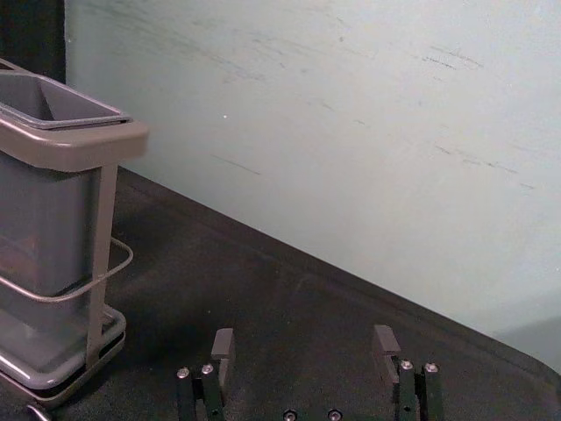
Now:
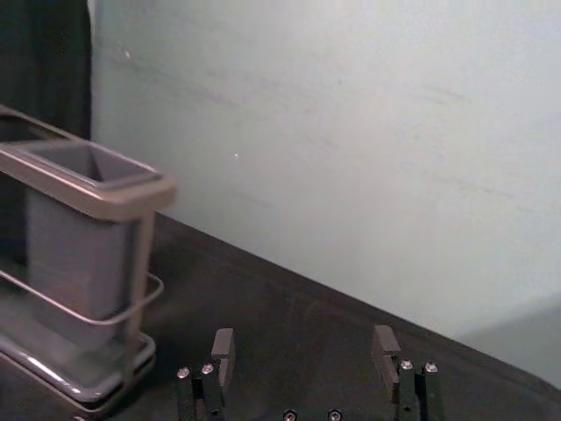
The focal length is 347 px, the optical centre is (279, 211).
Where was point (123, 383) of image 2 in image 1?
[85, 367]
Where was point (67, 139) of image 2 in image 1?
[11, 70]
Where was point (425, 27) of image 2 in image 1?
out of view
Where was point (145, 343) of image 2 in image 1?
[113, 319]
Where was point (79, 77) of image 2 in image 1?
[49, 19]
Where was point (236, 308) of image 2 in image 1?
[220, 280]
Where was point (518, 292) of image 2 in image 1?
[510, 270]
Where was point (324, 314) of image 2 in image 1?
[316, 289]
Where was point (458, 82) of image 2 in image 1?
[469, 44]
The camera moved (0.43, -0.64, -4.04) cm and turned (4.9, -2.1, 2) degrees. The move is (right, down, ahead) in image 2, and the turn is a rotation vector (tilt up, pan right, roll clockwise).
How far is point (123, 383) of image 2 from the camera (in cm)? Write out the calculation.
Same point in image 1: (85, 367)
Lens distortion: small
With the camera's turn undone = (85, 367) rotated by (-4.9, 2.1, -2) degrees = (99, 407)
Shift in x = 99 − 123 = -24 px
Pixels from centre = 99 − 279 = -180 px
Depth = (focal length × move right − pixels from centre × move ahead) / shift = (347 × 0.43 − (-180) × (-4.04)) / (-24) = (149.21 − 727.2) / (-24) = -577.99 / (-24) = 24.1 cm
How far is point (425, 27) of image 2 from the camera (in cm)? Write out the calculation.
Same point in image 1: out of view, so can't triangulate
Depth ≈ 59.4 cm
